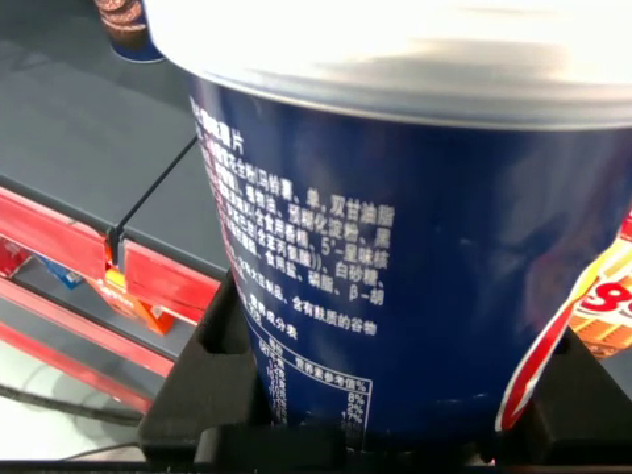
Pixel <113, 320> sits 69.8 centimeters from the camera.
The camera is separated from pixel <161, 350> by 67.8 centimeters.
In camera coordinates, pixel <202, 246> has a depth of 29.0 centimeters.
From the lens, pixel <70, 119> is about 34.2 centimeters away.
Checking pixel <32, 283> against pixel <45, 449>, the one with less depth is pixel <32, 283>.
